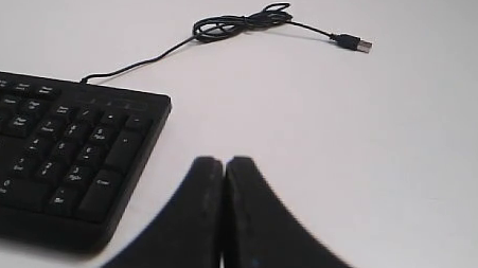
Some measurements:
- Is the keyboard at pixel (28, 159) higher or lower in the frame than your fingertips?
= higher
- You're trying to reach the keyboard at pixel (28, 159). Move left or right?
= left
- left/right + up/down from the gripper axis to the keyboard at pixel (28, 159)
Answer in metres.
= 0.121 to the left, then 0.095 down
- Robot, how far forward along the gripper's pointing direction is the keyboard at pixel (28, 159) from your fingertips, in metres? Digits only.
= 0.198
